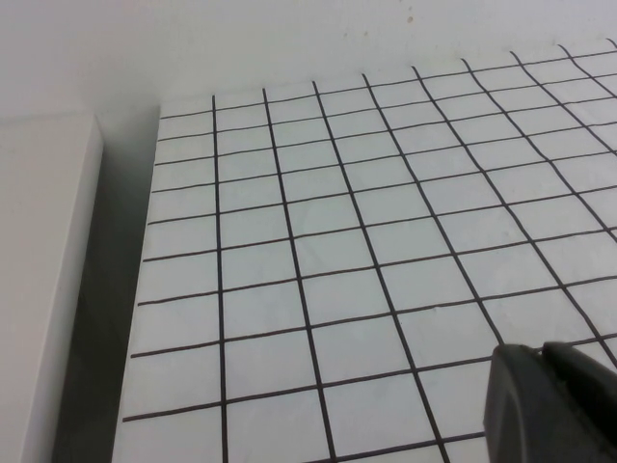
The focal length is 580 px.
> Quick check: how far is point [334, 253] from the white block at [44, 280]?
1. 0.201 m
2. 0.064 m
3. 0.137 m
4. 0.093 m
1
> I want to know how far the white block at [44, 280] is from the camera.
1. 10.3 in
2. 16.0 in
2
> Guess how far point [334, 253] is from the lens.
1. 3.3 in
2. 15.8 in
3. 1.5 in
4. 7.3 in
2
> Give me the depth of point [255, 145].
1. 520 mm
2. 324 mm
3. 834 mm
1
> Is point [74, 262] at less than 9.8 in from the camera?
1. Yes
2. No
2
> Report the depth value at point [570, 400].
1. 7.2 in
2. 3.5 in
2
